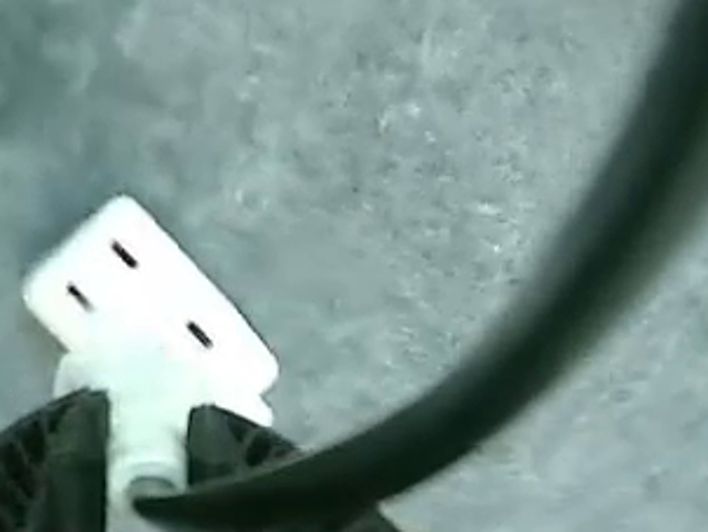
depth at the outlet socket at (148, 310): 20.8cm
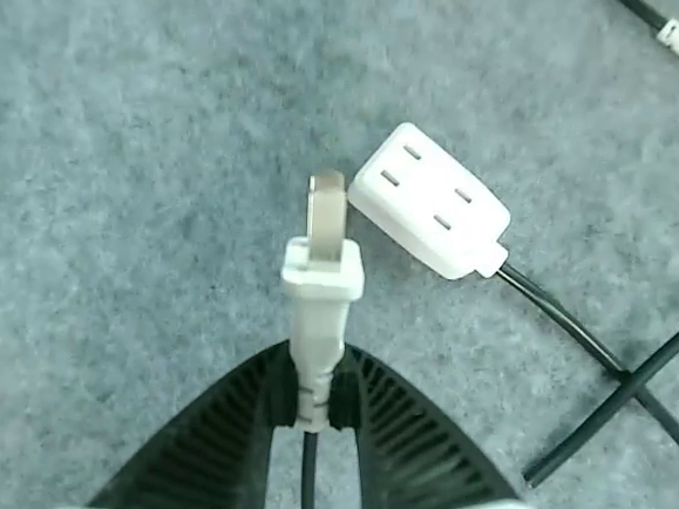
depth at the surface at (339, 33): 20.0cm
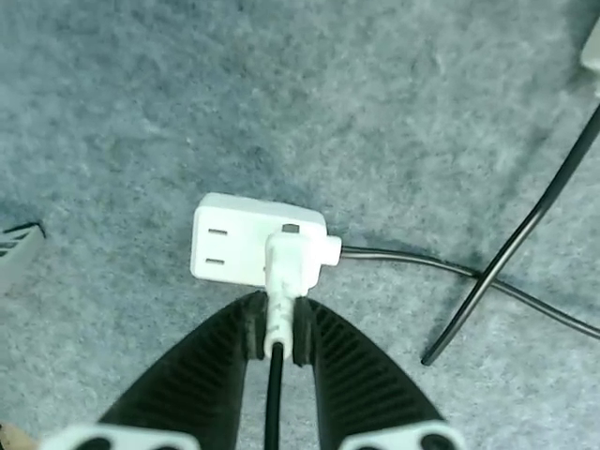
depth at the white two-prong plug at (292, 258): 13.6cm
